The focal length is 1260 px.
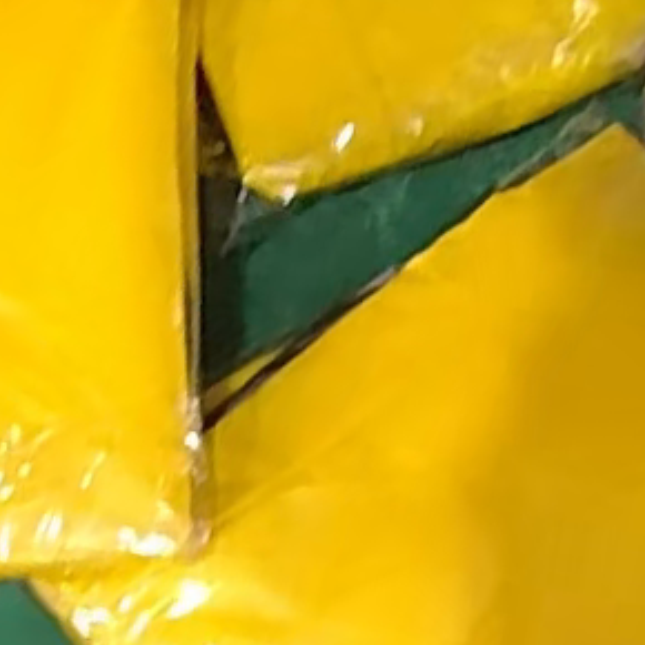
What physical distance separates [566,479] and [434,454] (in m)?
0.050

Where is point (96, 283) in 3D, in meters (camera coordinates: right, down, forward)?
(-0.091, -0.016, 0.506)

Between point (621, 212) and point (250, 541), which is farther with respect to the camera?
point (621, 212)

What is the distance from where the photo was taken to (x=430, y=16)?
0.598m

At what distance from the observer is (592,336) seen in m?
0.523

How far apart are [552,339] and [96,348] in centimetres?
18.4

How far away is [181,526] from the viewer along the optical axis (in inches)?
18.90

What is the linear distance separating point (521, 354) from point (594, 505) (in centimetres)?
6.7

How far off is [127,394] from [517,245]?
0.580 feet

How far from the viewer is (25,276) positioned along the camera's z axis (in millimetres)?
508

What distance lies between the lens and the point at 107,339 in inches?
19.65

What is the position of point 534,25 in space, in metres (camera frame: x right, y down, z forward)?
(0.099, -0.139, 0.601)

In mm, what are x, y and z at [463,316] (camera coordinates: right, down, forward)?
(58, -2, 529)

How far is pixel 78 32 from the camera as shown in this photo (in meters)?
0.547

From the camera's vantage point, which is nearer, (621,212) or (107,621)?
(107,621)

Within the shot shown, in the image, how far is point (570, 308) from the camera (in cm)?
52.8

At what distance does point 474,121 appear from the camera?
0.609 m

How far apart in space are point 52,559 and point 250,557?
76mm

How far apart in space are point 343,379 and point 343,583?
0.087 metres

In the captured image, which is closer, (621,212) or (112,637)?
(112,637)

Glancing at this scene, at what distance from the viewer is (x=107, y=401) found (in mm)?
492
